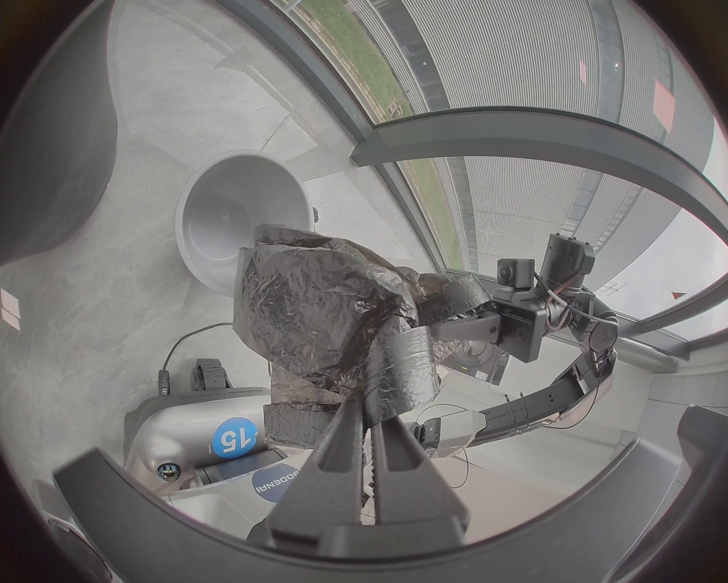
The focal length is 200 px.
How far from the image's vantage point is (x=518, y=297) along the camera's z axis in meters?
0.165

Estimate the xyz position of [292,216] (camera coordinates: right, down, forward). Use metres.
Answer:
(-0.143, -0.151, 0.366)

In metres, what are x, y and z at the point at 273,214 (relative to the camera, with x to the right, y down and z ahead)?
(-0.198, -0.171, 0.394)

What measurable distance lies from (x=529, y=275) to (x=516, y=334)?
2.53 inches

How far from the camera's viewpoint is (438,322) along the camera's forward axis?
16.7cm

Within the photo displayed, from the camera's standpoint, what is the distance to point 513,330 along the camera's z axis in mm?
155

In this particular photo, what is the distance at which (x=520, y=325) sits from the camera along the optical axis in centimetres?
14.8

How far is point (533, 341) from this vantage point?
0.136m

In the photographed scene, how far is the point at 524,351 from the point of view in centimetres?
14.3

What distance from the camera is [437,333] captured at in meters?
0.167

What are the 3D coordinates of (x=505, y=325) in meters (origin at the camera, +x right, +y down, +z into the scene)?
(0.137, 0.033, 0.164)

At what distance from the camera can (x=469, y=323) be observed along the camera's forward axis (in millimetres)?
162

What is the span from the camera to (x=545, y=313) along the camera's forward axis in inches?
5.12
